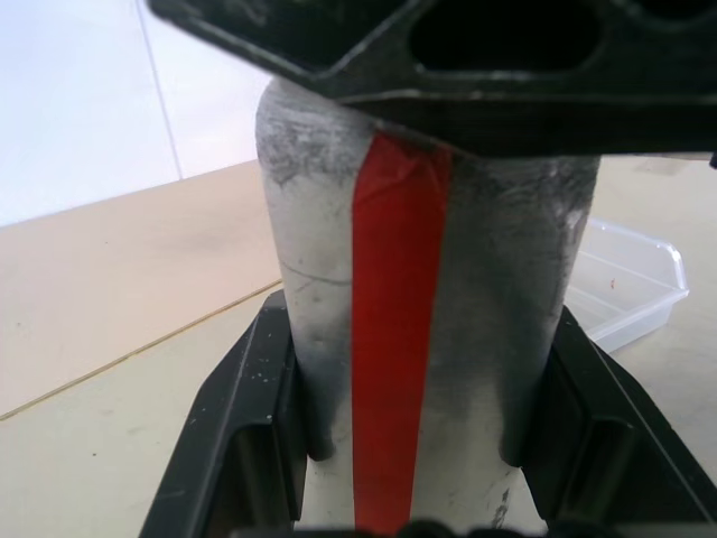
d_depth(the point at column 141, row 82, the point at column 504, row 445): 51.9 centimeters.
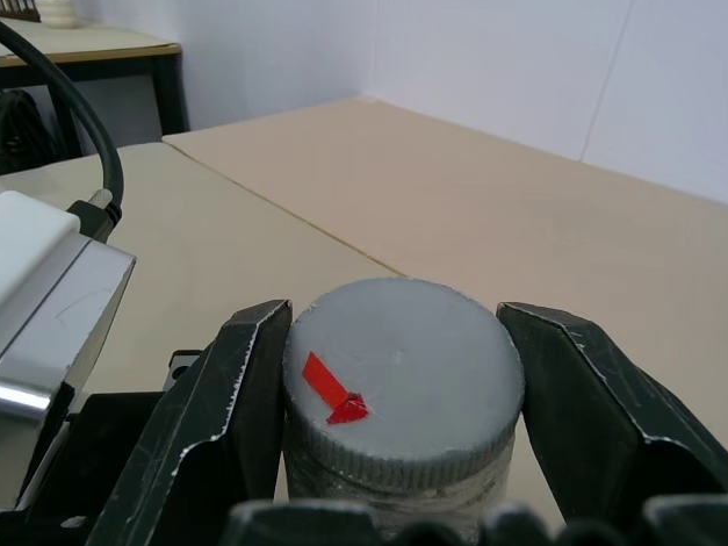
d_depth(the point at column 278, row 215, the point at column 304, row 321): 35.7 centimeters.
